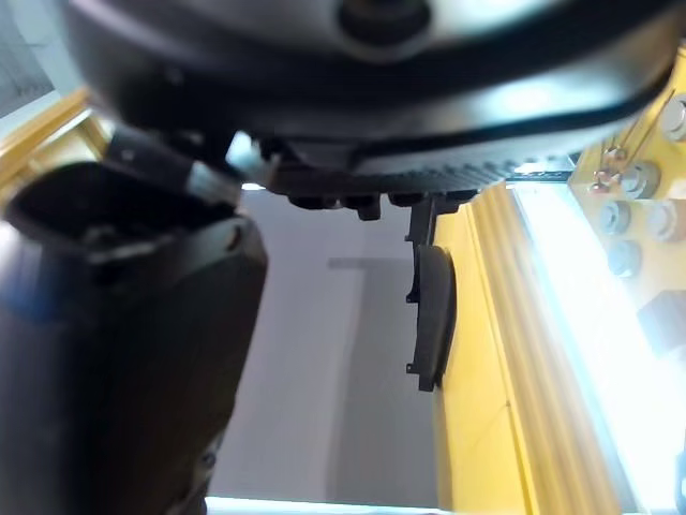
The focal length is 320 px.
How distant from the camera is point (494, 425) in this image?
253 millimetres

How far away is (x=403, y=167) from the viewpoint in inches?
2.61

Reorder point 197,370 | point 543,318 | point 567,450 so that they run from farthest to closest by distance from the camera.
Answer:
1. point 543,318
2. point 567,450
3. point 197,370

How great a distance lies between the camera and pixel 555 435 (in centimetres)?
19.0

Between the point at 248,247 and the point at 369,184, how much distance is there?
3.2cm

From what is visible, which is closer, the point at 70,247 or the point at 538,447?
the point at 70,247

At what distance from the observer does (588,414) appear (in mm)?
194

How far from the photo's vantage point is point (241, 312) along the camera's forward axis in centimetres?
6.9

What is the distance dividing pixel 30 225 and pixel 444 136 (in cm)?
6.0

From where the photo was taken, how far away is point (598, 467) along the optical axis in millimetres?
178

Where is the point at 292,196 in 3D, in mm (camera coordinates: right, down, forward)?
(-16, -19, 90)

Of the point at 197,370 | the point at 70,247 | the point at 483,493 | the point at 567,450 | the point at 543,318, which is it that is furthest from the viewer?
the point at 483,493

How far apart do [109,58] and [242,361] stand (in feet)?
0.206

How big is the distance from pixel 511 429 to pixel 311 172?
0.752 ft

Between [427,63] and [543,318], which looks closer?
[427,63]

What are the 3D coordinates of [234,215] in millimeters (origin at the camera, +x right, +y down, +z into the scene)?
(-22, -9, 62)

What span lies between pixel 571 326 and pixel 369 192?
0.224m

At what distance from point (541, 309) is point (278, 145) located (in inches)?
9.59

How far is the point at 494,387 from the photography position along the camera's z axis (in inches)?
10.09

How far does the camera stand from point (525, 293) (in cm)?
24.9

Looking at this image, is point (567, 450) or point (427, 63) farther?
point (567, 450)

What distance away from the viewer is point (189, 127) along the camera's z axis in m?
0.052

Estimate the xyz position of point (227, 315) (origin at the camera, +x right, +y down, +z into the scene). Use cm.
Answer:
(-2.4, 1.0, 6.5)
